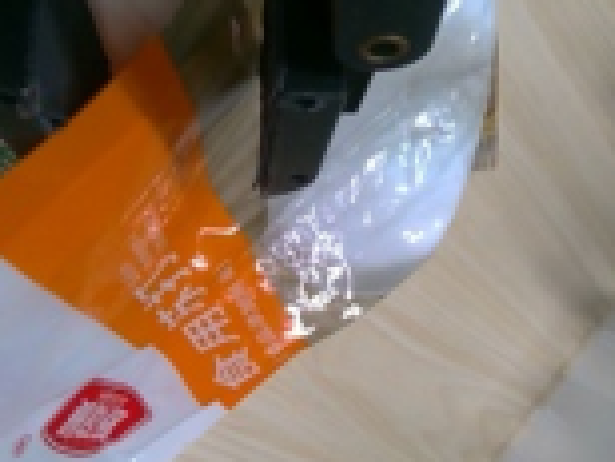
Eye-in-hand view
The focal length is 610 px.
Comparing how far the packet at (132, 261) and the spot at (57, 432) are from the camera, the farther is the spot at (57, 432).
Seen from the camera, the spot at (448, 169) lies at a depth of 0.172 m.
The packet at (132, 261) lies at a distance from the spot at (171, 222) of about 0.012 m.
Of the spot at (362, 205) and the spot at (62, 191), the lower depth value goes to the spot at (62, 191).
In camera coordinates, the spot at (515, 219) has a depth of 0.265 m.
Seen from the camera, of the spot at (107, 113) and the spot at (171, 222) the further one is the spot at (171, 222).
